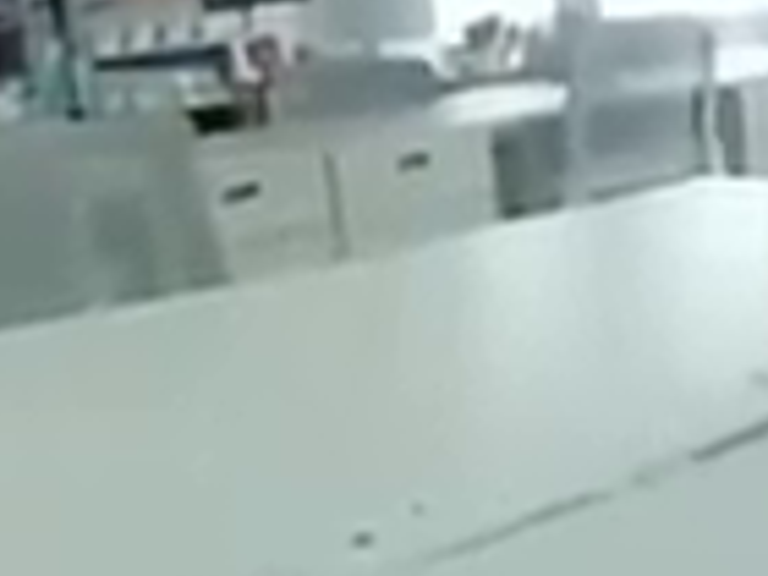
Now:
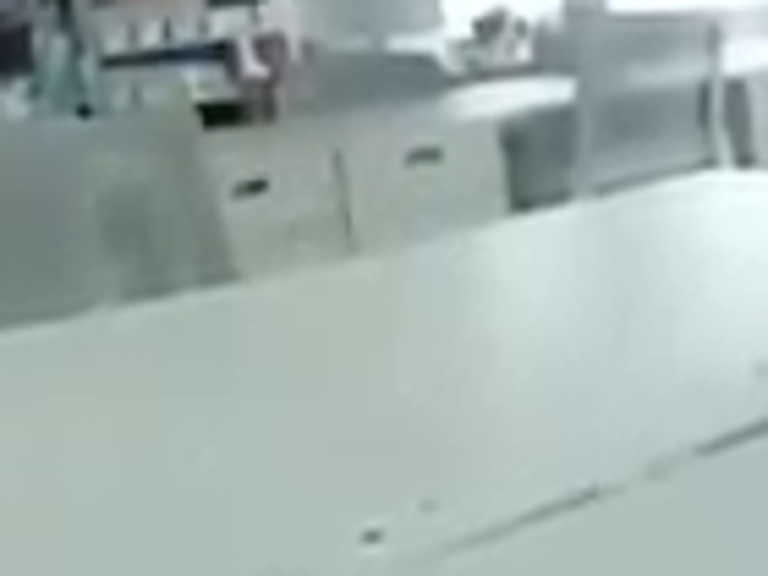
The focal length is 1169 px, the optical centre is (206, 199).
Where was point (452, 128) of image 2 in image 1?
[443, 134]
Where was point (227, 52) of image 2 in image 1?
[220, 56]
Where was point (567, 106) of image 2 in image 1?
[558, 113]
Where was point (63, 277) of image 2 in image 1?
[56, 279]
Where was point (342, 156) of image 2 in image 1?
[334, 161]
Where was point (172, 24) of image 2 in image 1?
[166, 28]
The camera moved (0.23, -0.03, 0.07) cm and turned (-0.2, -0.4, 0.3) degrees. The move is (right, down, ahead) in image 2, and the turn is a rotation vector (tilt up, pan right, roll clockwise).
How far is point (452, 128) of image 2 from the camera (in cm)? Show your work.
Same point in image 1: (443, 134)
Lens distortion: small
With the camera's turn undone = (443, 134) rotated by (0.2, 0.4, -0.3) degrees = (451, 129)
Shift in x = 451 − 452 = -1 px, too small to triangulate
Estimated depth ≈ 258.3 cm
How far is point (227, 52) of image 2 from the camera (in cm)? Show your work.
Same point in image 1: (220, 56)
Lens distortion: small
With the camera's turn undone = (220, 56) rotated by (0.2, 0.4, -0.3) degrees = (227, 52)
Shift in x = 227 − 227 = 0 px, too small to triangulate
Estimated depth ≈ 478.2 cm
